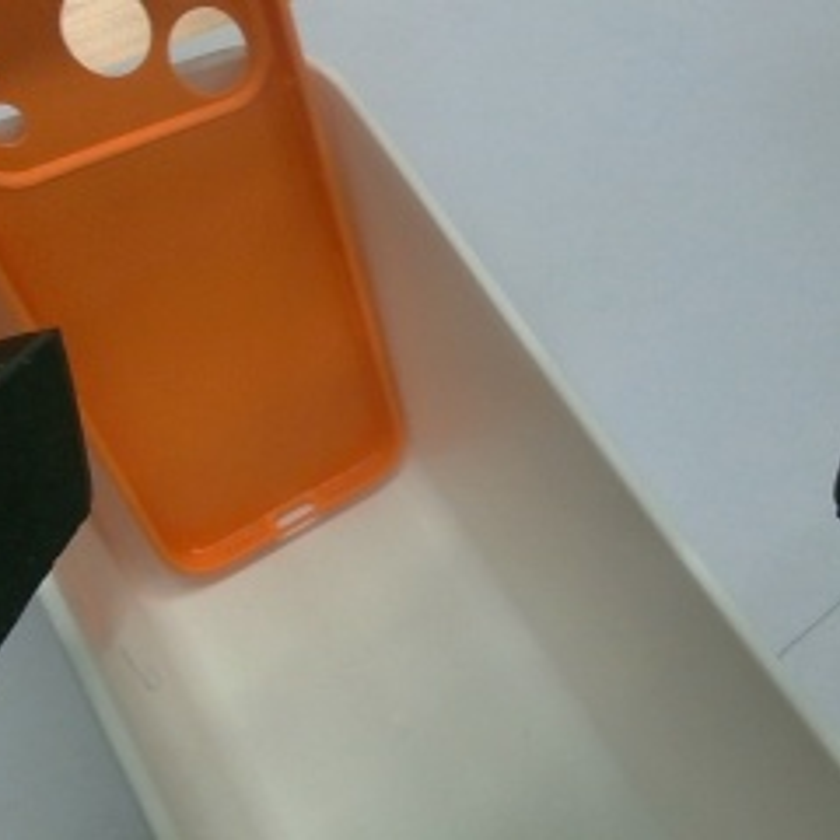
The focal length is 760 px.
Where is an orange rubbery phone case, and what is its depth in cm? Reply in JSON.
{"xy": [131, 173], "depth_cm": 15.5}
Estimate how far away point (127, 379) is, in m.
0.174
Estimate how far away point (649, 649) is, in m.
0.159
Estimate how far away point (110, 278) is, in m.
0.162
